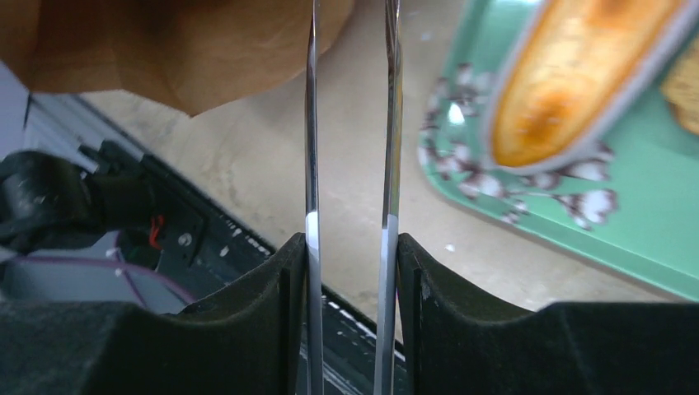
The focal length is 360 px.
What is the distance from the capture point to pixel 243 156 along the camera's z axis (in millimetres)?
364

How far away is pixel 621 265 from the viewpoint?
226mm

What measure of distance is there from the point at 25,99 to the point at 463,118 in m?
0.643

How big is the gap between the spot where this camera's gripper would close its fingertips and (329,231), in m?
0.181

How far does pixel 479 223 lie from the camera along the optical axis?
0.268 m

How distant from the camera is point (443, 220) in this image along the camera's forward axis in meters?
0.280

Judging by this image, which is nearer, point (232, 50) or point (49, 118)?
point (232, 50)

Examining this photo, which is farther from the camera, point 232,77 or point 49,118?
point 49,118

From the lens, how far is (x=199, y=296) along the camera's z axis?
0.407 metres

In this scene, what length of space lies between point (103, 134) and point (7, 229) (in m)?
0.208

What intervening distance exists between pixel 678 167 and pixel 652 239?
0.149 feet

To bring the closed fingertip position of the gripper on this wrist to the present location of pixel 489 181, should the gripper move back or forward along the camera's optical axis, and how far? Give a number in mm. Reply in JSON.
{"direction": "forward", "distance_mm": 109}

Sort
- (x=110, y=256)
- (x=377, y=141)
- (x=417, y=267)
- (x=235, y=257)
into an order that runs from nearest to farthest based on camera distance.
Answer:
(x=417, y=267)
(x=377, y=141)
(x=235, y=257)
(x=110, y=256)

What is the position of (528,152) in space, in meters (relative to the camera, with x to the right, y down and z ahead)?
(0.103, -0.030, 0.210)

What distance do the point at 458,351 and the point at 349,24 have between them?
29.7 cm

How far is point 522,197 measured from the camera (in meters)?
0.250

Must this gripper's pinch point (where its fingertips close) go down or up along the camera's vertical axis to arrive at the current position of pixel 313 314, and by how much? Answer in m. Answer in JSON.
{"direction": "down", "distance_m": 0.023}

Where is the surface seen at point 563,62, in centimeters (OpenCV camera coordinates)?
(11.3, -7.6, 19.1)

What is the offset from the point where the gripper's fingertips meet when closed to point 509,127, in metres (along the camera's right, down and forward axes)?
(0.092, -0.060, 0.060)

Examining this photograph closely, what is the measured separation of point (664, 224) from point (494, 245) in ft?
0.333

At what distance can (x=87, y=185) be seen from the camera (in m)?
0.350

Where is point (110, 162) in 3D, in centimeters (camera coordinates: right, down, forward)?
(-30.9, -5.0, 44.3)

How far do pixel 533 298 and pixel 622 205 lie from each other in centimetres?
8.6

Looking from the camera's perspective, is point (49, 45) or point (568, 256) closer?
point (49, 45)

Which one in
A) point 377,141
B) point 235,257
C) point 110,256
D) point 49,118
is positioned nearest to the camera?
point 377,141

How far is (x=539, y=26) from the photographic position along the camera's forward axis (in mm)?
197

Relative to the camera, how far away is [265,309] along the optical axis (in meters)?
0.074
